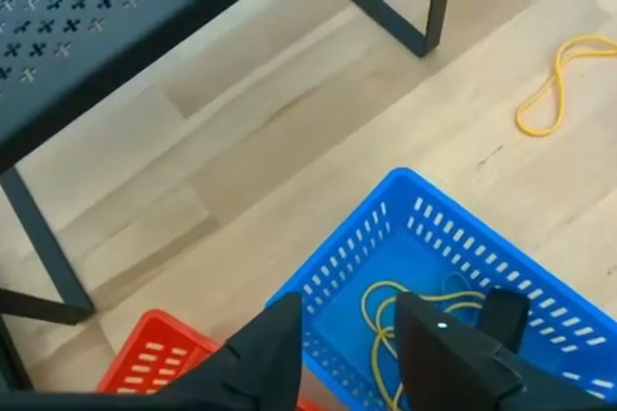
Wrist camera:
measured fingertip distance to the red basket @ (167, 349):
6.9 inches
